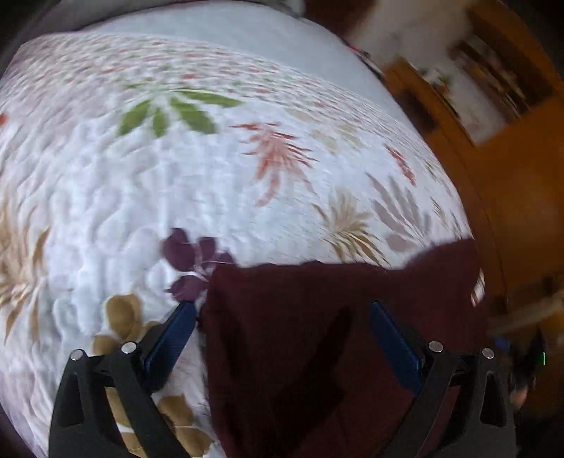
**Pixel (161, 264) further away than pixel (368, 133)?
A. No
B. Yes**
A

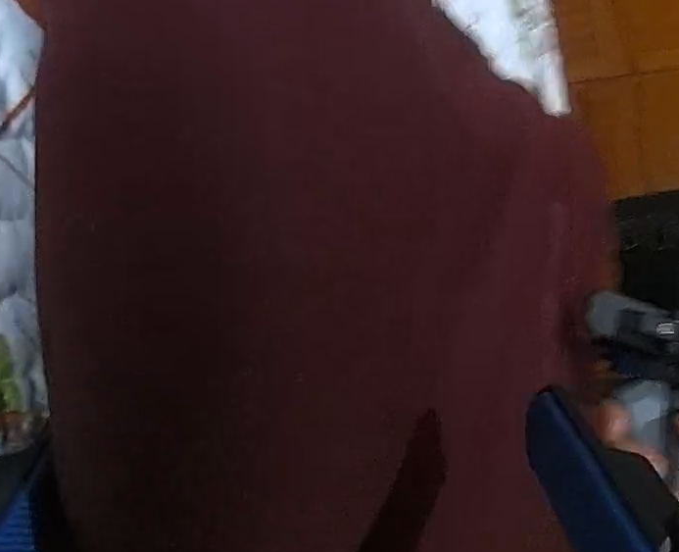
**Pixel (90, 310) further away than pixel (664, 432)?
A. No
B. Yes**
A

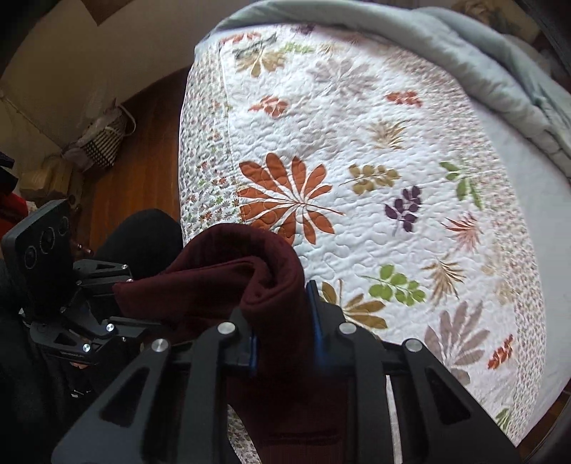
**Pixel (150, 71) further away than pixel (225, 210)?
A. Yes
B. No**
A

